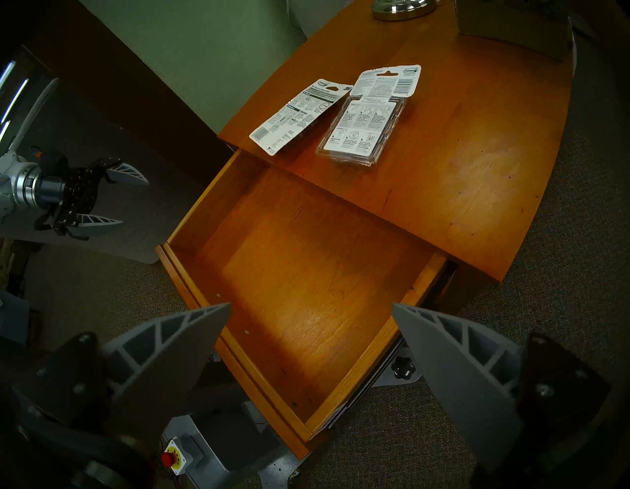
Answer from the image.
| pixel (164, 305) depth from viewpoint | 1.258 meters |
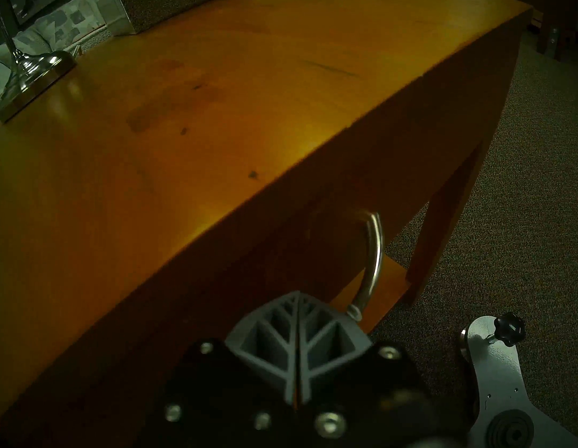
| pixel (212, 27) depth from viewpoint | 0.194 meters |
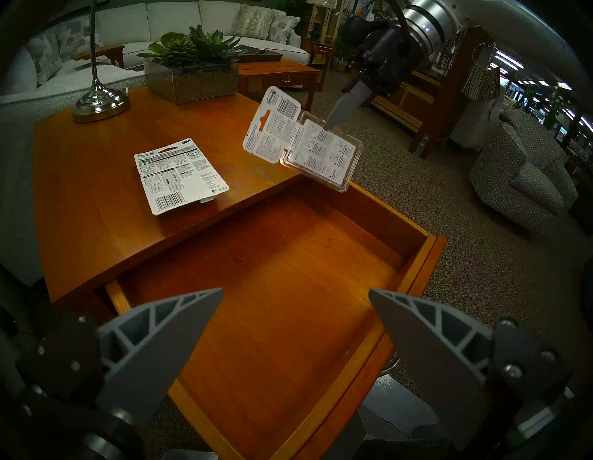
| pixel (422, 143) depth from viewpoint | 2.081 meters |
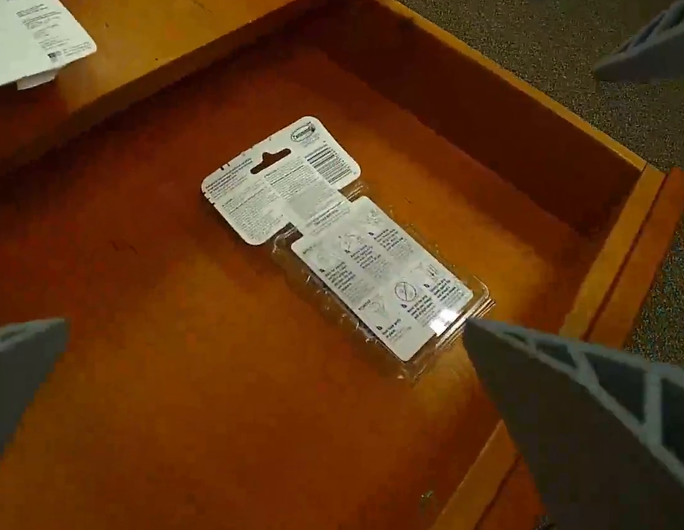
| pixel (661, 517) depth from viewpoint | 0.070 meters |
